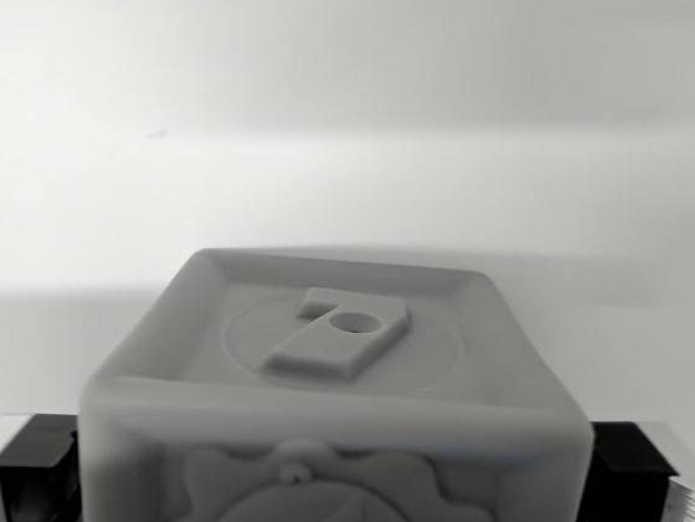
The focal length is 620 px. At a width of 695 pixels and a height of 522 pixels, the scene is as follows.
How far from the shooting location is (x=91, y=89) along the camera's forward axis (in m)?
0.106

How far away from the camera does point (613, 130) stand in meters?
0.106

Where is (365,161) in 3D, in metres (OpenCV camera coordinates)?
(0.003, -0.017, 0.108)

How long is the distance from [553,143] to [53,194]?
0.287ft

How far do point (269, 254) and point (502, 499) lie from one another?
2.34 inches

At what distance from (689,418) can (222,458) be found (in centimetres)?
9.6

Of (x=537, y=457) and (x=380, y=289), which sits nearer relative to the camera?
(x=537, y=457)

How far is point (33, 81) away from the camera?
0.346ft

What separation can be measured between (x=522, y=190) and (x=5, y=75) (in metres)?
0.090

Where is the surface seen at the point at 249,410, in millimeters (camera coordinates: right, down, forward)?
(-11, 17, 69)

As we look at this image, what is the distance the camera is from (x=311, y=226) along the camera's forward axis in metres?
0.112

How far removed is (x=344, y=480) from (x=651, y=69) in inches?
3.25

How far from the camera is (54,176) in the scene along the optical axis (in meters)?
0.110

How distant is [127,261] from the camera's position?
0.114m

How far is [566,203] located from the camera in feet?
0.361

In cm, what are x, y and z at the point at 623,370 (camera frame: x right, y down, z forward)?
(5.2, 2.1, 11.9)

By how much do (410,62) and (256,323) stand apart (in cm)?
5.0

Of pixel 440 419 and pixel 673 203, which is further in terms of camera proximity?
pixel 673 203

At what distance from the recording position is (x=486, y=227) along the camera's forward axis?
0.111m

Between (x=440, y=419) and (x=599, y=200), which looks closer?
(x=440, y=419)

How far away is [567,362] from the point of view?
11.9cm
